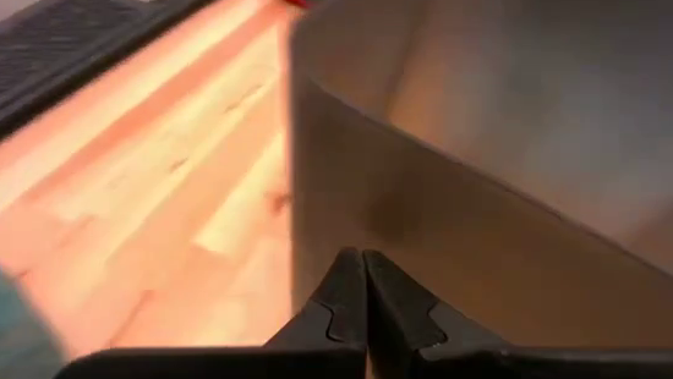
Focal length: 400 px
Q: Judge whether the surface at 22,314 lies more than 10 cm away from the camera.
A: Yes
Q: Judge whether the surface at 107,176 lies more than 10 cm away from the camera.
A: Yes
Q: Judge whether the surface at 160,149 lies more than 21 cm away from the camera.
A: Yes
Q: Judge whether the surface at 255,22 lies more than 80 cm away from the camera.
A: No
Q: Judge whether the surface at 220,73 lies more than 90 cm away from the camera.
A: No
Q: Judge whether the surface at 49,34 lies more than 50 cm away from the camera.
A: Yes
